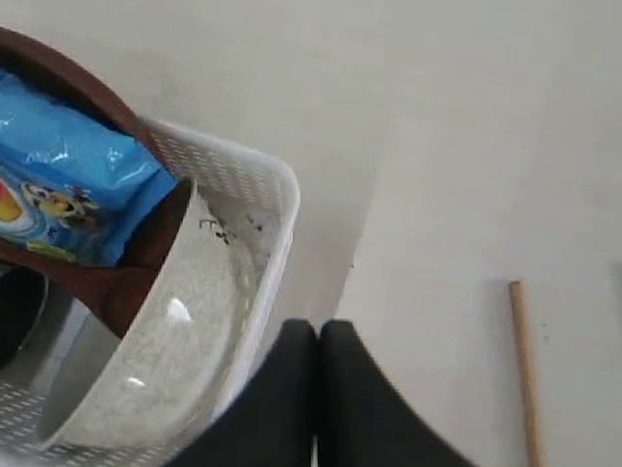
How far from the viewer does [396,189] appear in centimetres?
34.8

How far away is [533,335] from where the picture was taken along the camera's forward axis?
0.33 m

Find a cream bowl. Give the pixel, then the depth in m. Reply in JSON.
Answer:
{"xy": [149, 335], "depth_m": 0.229}

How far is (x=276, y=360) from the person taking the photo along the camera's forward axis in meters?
0.10

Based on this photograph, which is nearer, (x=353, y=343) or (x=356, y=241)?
(x=353, y=343)

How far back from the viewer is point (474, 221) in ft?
1.12

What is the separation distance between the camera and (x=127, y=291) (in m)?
0.31

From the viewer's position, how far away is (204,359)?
24.7 centimetres

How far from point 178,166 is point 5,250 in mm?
87

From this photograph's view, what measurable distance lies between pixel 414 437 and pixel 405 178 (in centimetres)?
27.8

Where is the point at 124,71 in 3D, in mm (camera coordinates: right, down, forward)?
(-108, -94, 371)

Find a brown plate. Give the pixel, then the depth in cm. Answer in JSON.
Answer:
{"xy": [26, 62], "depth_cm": 23.7}

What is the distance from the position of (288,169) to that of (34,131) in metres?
0.10

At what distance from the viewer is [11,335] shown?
0.33m

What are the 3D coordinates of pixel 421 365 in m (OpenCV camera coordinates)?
(0.056, 0.067, 0.332)

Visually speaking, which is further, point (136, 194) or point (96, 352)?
point (96, 352)

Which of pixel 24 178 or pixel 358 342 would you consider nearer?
pixel 358 342

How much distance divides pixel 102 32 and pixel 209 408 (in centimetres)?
23.8

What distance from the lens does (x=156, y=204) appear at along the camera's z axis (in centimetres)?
25.5
